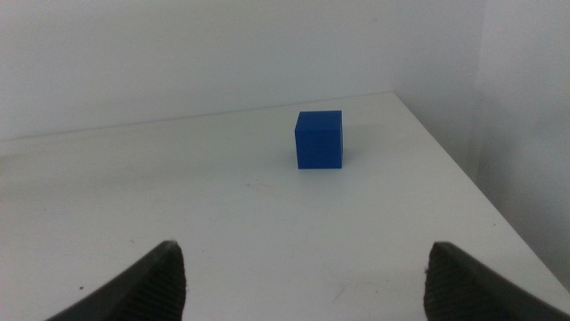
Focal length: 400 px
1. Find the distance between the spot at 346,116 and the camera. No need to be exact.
58 cm
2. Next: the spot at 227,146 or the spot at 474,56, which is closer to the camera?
the spot at 227,146
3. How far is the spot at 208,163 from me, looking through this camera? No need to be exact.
50 cm
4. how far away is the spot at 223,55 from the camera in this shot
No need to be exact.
60 cm
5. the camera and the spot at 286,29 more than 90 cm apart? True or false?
false
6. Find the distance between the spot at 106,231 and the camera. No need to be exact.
40 cm
